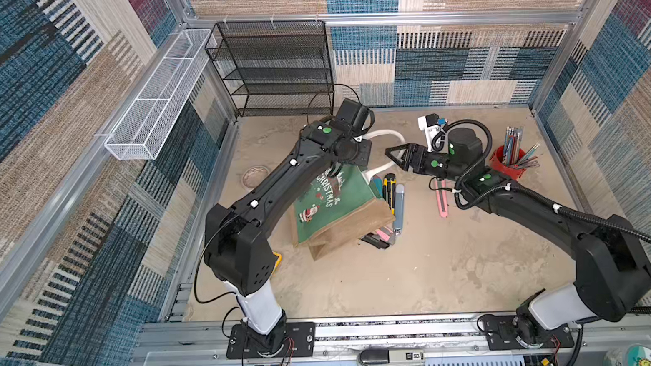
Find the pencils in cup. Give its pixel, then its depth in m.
(512, 136), 0.948 m
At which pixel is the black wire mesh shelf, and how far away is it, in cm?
(261, 67), 112.5 cm
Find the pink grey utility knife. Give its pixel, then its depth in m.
(390, 237), 0.899 m
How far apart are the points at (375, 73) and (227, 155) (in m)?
0.605
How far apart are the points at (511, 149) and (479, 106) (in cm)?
35.8
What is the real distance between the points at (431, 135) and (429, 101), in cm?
53.2
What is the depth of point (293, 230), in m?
0.836
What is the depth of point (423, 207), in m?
0.970
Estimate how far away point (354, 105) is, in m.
0.650
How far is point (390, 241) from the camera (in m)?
0.891
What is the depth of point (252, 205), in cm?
47.2
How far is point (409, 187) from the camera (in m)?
1.014
